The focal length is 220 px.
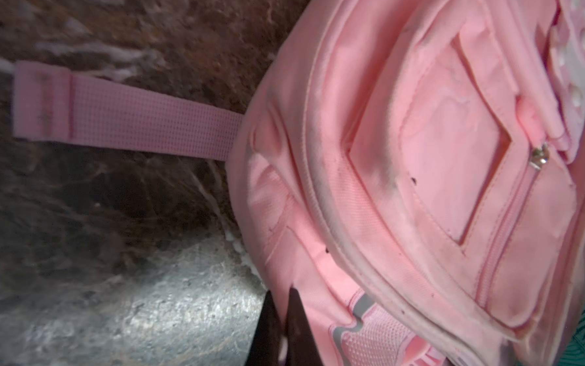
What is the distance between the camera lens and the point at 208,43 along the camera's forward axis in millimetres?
105

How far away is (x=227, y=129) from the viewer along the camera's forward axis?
115 mm

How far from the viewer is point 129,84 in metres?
0.089

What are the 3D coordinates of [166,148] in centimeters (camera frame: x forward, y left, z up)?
(10.1, 6.0, 1.6)

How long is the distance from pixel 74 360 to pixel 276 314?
93 mm

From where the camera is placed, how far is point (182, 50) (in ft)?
0.325

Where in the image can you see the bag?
(433, 189)

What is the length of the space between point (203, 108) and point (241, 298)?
0.342ft

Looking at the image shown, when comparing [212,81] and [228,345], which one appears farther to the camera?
[228,345]

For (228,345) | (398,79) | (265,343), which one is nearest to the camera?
(265,343)

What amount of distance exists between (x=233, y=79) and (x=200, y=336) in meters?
0.132

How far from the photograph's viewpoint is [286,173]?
0.099 m

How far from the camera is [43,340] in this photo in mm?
85

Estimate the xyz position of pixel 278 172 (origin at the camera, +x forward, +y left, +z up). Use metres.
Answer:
(0.100, 0.007, 0.004)

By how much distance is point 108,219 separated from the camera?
0.301 feet

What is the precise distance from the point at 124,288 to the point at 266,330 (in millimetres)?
74

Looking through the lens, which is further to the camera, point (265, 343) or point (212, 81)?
point (212, 81)

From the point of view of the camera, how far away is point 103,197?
90 millimetres
